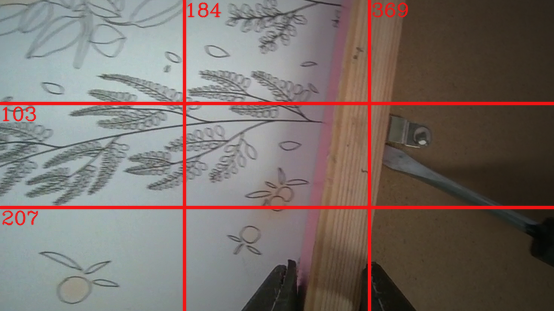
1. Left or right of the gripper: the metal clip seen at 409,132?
Right
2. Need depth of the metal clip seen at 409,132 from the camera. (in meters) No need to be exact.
0.10 meters
